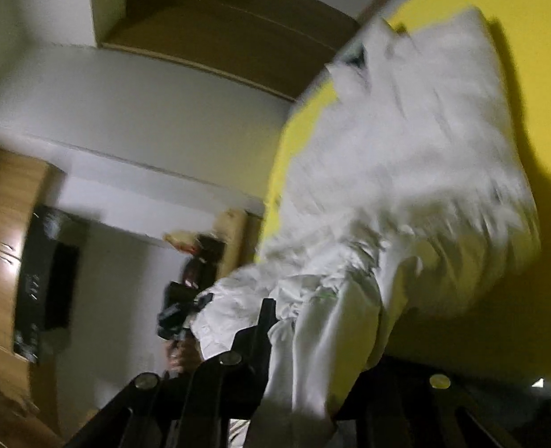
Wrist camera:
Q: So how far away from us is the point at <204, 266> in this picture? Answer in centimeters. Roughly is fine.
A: Its depth is about 115 centimeters.
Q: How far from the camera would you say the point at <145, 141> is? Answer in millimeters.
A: It's 881 millimeters away.
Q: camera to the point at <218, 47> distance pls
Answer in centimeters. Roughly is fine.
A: About 106 centimeters from the camera.
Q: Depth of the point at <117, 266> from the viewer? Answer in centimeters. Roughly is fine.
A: Estimated at 130 centimeters.
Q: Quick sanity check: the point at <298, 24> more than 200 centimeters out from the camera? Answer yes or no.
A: No.
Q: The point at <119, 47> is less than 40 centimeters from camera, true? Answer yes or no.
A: No.
